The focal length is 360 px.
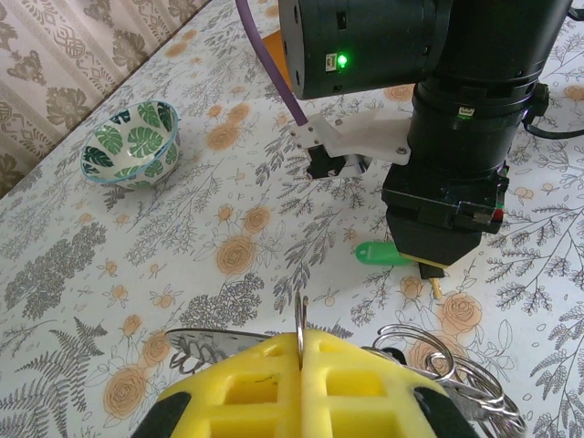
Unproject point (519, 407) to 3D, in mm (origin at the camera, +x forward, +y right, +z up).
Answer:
(220, 141, -118)

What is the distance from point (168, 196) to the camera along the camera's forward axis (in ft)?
1.35

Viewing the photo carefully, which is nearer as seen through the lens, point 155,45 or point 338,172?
point 338,172

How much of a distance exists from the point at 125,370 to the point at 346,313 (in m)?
0.20

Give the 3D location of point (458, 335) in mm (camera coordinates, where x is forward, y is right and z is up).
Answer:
(252, 116, -82)

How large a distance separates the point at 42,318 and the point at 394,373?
1.359 ft

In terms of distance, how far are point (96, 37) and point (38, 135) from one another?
0.575 feet

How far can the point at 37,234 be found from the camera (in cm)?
43.8

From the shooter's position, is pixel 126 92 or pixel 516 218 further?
pixel 126 92

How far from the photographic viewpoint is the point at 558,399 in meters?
0.22

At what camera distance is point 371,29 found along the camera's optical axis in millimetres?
135

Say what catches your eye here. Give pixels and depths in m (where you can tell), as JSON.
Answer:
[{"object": "keyring", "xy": [300, 315]}, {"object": "green tag", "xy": [383, 255], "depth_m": 0.292}]

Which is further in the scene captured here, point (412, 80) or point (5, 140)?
point (5, 140)

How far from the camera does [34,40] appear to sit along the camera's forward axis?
0.49 meters

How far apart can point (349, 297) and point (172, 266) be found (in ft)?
0.59

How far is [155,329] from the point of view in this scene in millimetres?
321

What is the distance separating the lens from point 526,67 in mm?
157

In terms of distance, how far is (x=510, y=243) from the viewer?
10.86 inches
